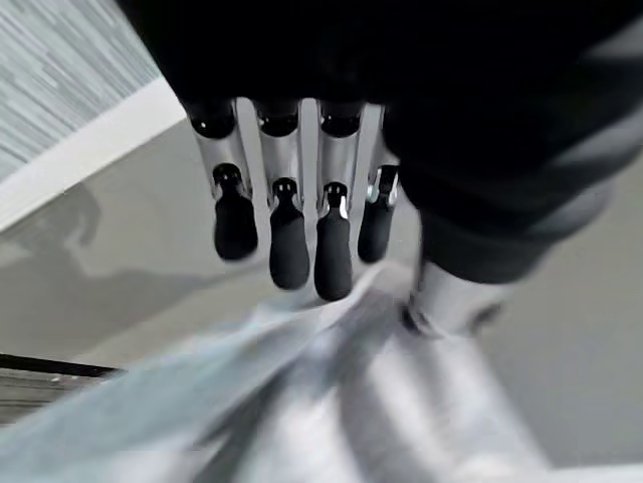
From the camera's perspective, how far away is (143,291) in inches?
23.44

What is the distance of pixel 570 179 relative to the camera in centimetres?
6.0

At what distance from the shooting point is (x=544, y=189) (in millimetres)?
62

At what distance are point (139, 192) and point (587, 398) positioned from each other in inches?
30.75

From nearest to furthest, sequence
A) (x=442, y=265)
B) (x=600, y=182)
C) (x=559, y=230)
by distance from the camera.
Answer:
(x=600, y=182), (x=559, y=230), (x=442, y=265)

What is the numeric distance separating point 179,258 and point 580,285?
2.299 feet

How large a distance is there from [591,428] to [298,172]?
0.602 meters

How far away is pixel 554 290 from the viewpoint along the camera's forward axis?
1.819ft

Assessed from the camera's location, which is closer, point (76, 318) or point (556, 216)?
point (556, 216)

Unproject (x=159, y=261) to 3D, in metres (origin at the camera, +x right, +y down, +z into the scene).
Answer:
(-0.303, 0.003, 0.566)

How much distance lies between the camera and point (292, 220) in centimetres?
13.0

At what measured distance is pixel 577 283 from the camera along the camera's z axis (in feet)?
1.791

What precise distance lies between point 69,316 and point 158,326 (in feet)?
0.534

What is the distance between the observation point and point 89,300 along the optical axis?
601 millimetres

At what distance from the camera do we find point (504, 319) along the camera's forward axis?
22.30 inches

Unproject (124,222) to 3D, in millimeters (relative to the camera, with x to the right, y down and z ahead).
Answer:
(-348, -62, 538)

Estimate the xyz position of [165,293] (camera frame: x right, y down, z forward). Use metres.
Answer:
(-0.309, 0.064, 0.598)

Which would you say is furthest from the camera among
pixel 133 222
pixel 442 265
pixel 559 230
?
pixel 133 222

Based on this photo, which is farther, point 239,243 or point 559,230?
point 239,243

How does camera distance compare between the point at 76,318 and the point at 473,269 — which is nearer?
the point at 473,269

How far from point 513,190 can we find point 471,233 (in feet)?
0.102

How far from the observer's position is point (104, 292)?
594 millimetres

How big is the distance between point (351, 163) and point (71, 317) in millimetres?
725
